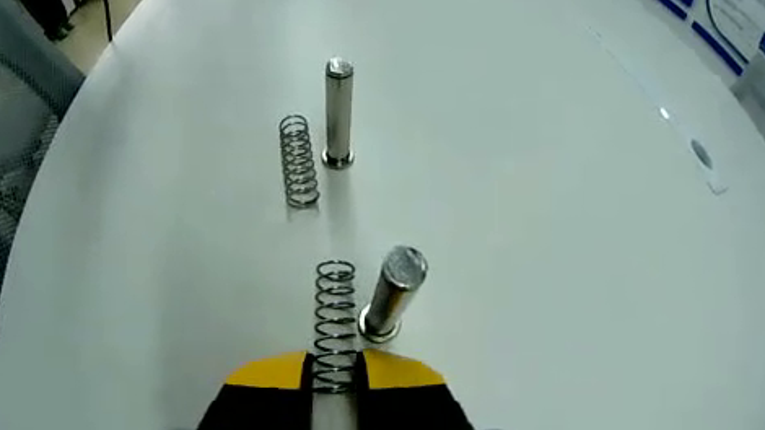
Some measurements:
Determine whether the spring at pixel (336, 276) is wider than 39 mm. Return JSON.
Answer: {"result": false}
